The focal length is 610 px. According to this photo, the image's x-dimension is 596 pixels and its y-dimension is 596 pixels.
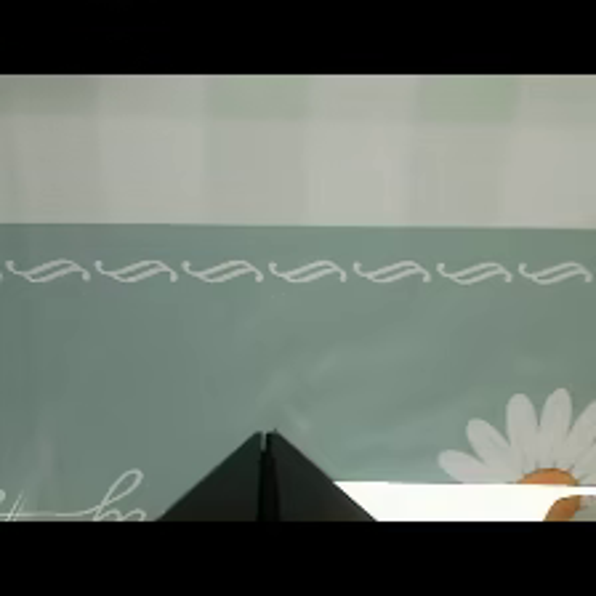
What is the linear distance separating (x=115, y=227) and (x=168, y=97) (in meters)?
0.055

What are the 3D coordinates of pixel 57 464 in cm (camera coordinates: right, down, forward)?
(-9.4, 6.2, 28.5)

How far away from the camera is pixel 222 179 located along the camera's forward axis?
0.794ft

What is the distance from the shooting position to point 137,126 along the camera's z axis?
0.233 metres

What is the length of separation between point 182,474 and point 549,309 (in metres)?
0.185

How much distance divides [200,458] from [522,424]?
0.155 m

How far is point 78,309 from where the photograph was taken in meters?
0.258

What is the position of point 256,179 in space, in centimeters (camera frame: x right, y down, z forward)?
(-0.1, -6.0, 24.3)

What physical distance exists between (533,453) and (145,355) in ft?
0.635

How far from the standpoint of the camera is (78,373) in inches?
10.58

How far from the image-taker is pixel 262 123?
0.236 m

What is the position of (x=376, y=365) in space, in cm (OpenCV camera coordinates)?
(5.3, 1.6, 27.7)

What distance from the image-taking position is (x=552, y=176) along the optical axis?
0.833 ft

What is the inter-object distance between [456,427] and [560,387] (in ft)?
0.168

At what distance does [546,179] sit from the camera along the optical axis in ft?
0.833

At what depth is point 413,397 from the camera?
11.19 inches

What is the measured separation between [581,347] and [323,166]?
0.482 ft

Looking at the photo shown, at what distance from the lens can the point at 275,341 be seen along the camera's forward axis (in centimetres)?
26.9
